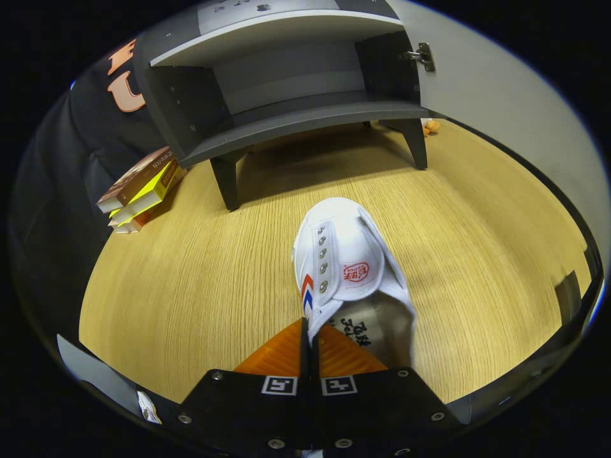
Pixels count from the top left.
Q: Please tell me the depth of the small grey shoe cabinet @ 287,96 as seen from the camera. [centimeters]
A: Roughly 45.5 centimeters.
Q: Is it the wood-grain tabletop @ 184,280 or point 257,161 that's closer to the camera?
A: The wood-grain tabletop @ 184,280.
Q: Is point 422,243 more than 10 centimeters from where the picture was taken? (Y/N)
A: Y
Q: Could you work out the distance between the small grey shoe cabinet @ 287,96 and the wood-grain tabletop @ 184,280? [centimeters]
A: Roughly 54.8 centimeters in a straight line.
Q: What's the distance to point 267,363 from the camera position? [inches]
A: The depth is 3.3 inches.
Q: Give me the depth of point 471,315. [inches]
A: About 5.5 inches.
